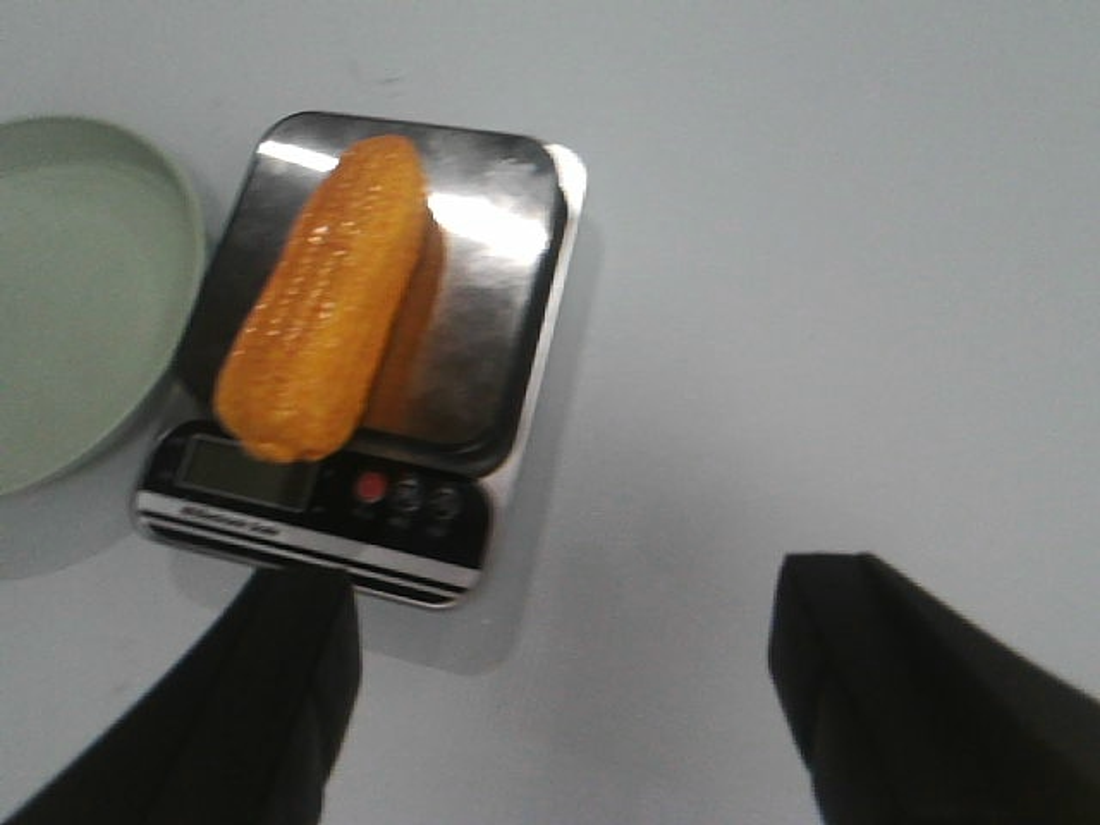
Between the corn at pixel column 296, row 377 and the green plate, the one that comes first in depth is the corn.
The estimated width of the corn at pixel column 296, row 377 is 4.6 cm.
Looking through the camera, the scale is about 31.7 cm away.
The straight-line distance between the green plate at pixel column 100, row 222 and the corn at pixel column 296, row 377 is 19.5 cm.
